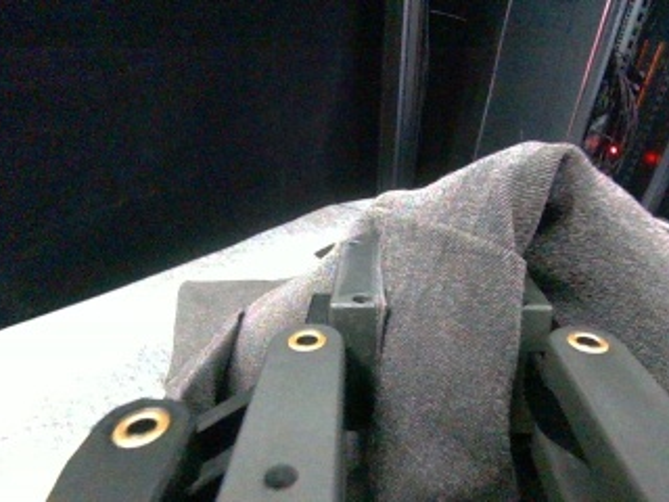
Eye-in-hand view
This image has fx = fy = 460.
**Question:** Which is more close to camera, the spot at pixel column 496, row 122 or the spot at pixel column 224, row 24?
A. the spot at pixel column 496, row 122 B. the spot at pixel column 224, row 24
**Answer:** B

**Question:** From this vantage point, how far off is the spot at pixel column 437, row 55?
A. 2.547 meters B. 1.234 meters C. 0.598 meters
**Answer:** B

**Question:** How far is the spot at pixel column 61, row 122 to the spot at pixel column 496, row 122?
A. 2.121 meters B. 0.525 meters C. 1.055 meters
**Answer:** C

